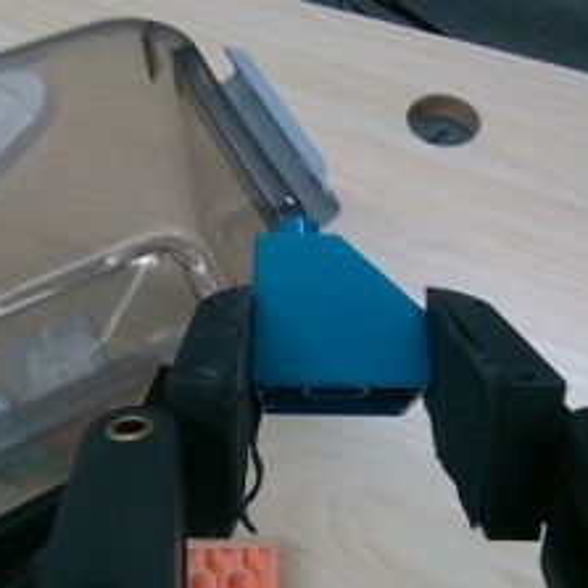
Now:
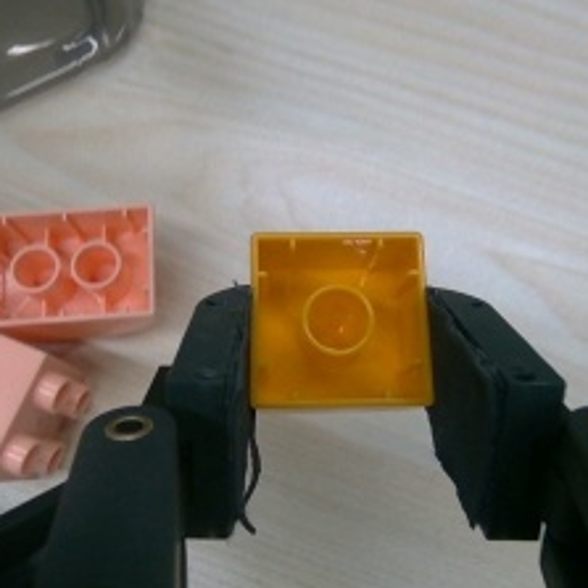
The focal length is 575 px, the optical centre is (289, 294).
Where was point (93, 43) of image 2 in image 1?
hidden
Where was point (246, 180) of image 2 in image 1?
[332, 505]
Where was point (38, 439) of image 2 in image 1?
out of view
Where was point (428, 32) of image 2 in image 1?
hidden
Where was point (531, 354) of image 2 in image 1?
on the gripper
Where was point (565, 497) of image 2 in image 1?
on the gripper
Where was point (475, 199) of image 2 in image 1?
hidden
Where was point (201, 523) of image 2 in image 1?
on the gripper
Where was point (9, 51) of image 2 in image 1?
hidden
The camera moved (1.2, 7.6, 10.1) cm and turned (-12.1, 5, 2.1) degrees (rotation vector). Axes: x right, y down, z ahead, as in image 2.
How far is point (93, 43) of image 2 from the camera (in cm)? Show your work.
Same point in image 1: hidden, so can't triangulate
Estimated depth: about 19.6 cm
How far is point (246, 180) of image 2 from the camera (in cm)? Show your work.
Same point in image 1: (332, 505)
Lens distortion: small
Corrected for the turn = (332, 505) rotated by (12.1, -5, -2.1) degrees = (286, 374)
Parallax in y = 374 - 180 = 194 px
Pixels from centre = 374 - 294 = 80 px
Depth = (focal length * move down - pixels from centre * move ahead) / parallax = (575 * 7.6 - 80 * 10.1) / 194 = (4370 - 808) / 194 = 3562 / 194 = 18.4 cm
